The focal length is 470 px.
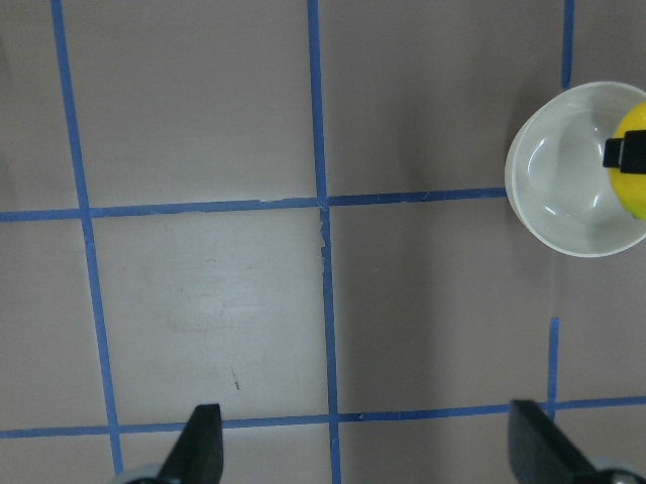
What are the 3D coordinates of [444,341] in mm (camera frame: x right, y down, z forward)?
(126, 104, 498)

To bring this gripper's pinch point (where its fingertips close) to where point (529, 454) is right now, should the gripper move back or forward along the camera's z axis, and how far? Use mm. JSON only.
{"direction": "back", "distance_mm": 31}

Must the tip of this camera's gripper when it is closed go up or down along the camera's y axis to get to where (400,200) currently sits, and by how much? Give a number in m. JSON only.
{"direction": "up", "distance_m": 0.101}

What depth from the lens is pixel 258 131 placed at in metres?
0.456

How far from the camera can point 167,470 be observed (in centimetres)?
11.1

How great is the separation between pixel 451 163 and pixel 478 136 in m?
0.037

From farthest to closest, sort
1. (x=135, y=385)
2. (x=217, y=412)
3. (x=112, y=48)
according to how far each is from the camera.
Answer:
(x=135, y=385) > (x=112, y=48) > (x=217, y=412)

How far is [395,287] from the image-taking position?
1.596 feet

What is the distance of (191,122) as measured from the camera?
0.453 meters

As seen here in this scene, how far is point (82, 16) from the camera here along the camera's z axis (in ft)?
1.424

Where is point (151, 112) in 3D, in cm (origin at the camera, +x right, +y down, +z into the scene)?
(-16.7, -12.7, 45.1)

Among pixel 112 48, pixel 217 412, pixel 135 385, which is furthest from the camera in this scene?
pixel 135 385

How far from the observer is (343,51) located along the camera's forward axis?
44.5 centimetres

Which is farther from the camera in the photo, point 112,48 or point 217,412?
point 112,48

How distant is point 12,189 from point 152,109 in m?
0.162

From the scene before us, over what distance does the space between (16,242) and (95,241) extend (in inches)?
3.11

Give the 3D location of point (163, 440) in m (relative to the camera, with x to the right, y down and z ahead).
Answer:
(-0.178, 0.215, 0.512)

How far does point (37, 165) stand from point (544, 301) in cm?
53.2

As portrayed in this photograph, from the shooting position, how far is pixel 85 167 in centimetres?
45.9

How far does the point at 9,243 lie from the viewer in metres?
0.470

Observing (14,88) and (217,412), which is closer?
(217,412)

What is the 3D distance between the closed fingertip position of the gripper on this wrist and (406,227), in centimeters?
33.1

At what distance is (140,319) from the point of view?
1.597 feet

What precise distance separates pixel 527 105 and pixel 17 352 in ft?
1.900

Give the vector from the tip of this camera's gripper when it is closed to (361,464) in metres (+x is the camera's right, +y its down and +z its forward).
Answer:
(0.028, 0.189, 0.361)

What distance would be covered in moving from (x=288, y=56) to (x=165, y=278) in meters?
0.252

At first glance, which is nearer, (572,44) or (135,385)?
(572,44)
